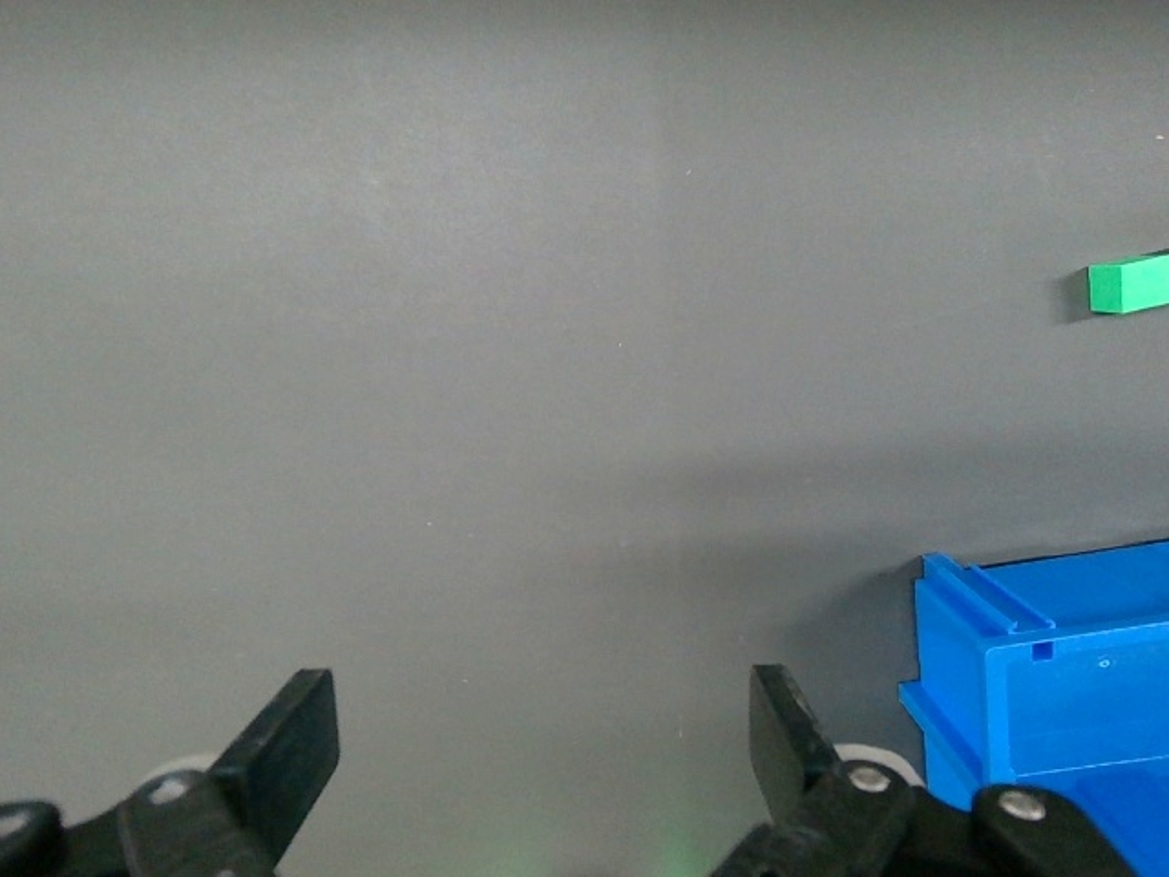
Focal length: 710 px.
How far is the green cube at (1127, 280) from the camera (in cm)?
51.6
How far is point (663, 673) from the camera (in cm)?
60.4
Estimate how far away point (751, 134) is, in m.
0.513
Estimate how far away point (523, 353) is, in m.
0.549
